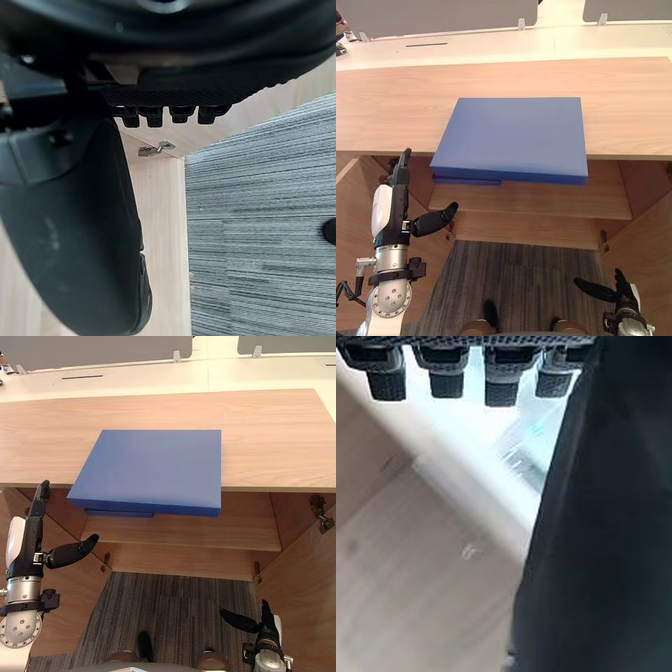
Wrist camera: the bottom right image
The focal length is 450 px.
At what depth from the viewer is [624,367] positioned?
0.165ft

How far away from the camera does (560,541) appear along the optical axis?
5.9cm

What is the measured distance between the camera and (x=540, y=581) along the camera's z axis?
6.3 centimetres

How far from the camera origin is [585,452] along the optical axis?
0.180 feet

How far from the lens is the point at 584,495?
0.056 meters

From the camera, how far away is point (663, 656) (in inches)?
2.19

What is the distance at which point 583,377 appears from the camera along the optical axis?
0.057 m

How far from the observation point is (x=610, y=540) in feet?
0.180

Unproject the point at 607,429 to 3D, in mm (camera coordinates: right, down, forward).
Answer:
(12, -9, 53)

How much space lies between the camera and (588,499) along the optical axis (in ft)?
0.182
